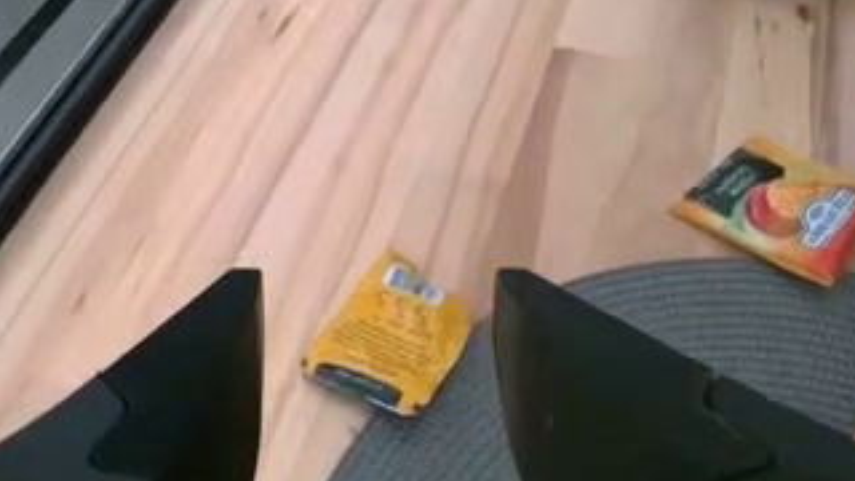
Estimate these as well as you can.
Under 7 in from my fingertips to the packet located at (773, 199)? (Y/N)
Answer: N
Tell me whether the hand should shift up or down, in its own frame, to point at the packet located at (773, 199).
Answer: down
